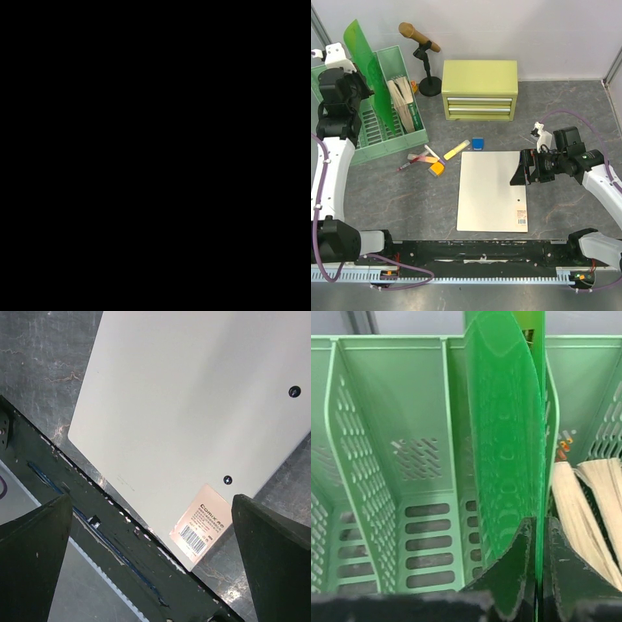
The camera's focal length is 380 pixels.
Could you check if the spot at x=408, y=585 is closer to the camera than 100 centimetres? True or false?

True.

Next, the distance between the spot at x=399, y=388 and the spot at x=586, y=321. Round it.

25 centimetres.

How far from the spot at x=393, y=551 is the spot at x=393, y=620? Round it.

46 centimetres.

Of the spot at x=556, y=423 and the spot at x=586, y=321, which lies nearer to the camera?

The spot at x=556, y=423.

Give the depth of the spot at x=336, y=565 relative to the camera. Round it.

50 centimetres.

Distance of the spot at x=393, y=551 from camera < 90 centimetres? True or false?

True.

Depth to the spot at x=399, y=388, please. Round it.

36 centimetres.

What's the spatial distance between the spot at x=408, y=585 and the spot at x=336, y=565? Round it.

9 centimetres.

